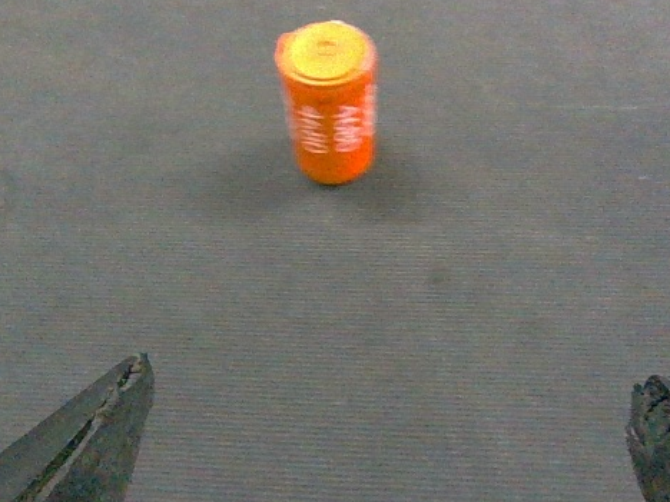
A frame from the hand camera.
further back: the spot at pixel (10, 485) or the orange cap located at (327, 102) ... The orange cap located at (327, 102).
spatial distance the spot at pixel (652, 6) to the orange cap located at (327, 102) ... 250 mm.
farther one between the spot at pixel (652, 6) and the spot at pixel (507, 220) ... The spot at pixel (652, 6).
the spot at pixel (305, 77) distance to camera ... 247 mm.
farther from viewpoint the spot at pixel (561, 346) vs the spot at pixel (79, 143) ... The spot at pixel (79, 143).
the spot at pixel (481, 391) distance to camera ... 260 mm.
